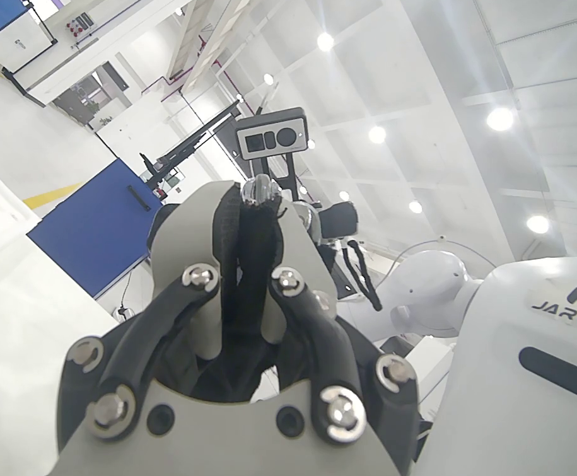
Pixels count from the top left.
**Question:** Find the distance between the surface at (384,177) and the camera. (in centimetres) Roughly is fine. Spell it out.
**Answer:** Five hundred three centimetres.

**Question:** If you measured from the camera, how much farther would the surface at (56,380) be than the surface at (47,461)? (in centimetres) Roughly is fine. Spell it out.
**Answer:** Eight centimetres.

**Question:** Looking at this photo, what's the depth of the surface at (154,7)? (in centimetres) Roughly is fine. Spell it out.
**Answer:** Three hundred forty-eight centimetres.

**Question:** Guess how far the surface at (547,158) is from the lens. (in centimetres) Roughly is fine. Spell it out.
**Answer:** Three hundred eleven centimetres.

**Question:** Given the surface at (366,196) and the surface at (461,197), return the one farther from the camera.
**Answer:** The surface at (366,196).

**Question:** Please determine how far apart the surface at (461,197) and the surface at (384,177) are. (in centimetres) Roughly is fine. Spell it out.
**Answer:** One hundred sixteen centimetres.

